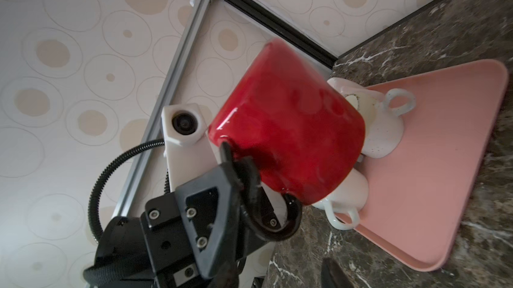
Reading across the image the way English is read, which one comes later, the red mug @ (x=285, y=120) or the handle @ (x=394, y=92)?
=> the handle
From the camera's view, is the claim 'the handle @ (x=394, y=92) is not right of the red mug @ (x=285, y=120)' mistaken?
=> yes
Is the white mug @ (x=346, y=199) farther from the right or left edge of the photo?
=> left
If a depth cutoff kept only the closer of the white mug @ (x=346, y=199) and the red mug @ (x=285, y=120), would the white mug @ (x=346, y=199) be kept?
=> no
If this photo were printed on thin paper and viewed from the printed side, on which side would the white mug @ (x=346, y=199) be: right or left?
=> right
